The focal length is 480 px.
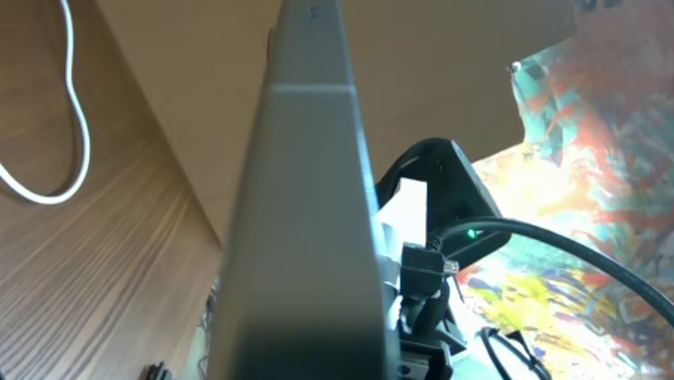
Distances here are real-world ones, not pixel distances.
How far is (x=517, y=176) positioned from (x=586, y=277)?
701mm

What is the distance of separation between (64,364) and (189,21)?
1.938 ft

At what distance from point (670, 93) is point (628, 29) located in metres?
0.382

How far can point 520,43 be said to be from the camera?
2.878ft

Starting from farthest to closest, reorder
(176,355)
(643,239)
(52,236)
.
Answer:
(643,239), (176,355), (52,236)

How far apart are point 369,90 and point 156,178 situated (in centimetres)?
41.6

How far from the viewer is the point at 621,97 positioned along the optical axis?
2.383 m

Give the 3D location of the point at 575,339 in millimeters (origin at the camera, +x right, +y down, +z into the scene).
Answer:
(1318, 823, 2784)

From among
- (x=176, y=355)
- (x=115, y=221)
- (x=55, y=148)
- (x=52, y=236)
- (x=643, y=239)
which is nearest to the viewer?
(x=52, y=236)

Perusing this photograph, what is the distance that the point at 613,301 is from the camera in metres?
2.708

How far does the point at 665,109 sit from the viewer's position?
240.0 centimetres

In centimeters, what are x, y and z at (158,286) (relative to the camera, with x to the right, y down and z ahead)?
(-27.1, 14.6, 72.4)

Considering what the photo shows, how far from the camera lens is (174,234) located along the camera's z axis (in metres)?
0.827

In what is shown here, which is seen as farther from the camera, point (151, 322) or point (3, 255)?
point (151, 322)

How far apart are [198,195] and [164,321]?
0.323 metres

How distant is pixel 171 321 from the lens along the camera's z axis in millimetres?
732

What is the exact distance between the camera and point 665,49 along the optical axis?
231.7 cm

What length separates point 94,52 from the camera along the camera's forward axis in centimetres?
75.3

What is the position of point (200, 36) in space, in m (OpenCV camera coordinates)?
(-0.249, -0.278, 0.848)

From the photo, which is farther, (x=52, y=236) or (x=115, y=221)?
(x=115, y=221)

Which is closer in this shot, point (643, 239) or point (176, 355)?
point (176, 355)

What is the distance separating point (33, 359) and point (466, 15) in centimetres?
81.0

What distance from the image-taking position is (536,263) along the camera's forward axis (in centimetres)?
264.7
